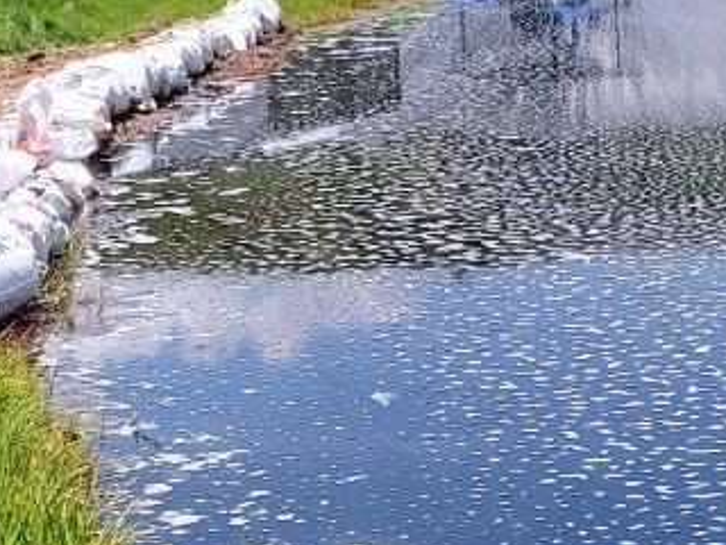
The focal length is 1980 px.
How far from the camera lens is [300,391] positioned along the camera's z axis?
4.48 meters

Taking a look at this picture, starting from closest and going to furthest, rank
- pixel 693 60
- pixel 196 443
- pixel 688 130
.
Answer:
pixel 196 443 < pixel 688 130 < pixel 693 60

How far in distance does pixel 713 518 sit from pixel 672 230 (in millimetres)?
2738

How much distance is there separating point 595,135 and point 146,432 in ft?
14.6

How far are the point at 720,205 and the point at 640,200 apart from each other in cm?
30

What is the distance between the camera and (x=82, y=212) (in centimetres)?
706

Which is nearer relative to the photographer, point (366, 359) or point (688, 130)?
point (366, 359)

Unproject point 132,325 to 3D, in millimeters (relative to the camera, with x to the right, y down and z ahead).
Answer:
(-602, 143, 5262)

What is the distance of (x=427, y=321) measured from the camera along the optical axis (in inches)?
201

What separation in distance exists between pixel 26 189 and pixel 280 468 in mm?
2873

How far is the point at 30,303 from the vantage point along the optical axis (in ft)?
18.4

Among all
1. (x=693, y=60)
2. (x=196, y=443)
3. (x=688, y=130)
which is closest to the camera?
(x=196, y=443)

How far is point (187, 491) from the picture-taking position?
3824 mm

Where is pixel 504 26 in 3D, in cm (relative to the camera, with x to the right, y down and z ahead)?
(105, -179, 1455)

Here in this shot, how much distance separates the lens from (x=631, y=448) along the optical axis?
392 cm

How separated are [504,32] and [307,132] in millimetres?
5281

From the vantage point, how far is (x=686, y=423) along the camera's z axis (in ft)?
13.3

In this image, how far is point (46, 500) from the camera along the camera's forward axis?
11.2 ft

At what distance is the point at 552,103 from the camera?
9559 mm

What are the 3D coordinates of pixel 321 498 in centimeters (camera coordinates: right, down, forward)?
(-8, 43, 373)

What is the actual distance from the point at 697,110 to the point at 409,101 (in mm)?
1563
